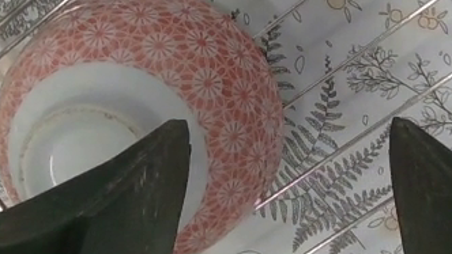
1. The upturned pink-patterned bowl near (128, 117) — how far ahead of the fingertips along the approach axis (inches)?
0.6 in
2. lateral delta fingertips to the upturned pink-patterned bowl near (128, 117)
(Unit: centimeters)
5.1 cm left
